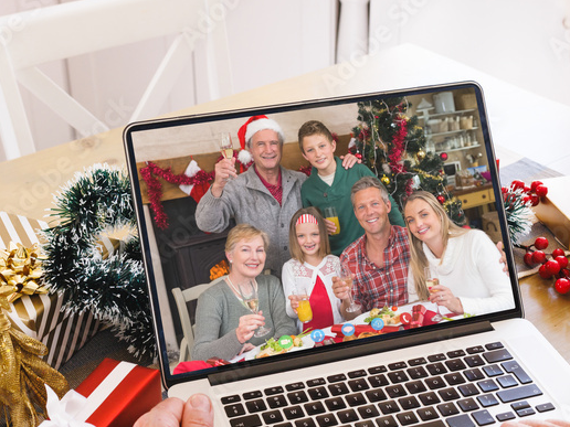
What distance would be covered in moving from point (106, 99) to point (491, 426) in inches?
92.0

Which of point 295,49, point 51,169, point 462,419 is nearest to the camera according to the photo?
point 462,419

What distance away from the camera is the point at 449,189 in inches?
32.8

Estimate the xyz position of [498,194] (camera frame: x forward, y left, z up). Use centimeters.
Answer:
(84, -22, 2)

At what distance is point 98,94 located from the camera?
282 centimetres

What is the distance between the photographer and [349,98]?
2.72 feet

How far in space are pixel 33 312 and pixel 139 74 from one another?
6.66 feet

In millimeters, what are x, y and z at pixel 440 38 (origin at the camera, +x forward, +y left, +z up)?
(2449, -467, 528)

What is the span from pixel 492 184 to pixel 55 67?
2.17 metres

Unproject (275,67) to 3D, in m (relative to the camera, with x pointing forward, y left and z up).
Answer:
(2.63, 0.03, 0.47)

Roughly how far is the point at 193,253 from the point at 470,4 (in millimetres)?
1809

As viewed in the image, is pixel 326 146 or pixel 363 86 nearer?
pixel 326 146

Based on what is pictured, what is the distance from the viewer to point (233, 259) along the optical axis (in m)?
0.78

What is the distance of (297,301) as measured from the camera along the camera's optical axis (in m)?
0.78

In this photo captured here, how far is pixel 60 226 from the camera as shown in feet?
2.76

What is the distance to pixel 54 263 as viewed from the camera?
0.83 m

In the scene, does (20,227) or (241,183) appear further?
(20,227)

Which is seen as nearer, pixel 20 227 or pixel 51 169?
pixel 20 227

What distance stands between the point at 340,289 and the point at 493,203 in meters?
0.19

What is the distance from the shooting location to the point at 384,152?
826 mm

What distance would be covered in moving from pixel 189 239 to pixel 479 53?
6.07ft

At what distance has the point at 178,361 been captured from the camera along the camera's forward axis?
0.76 metres

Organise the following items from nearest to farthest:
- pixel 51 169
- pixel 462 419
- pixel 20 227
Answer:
pixel 462 419 < pixel 20 227 < pixel 51 169
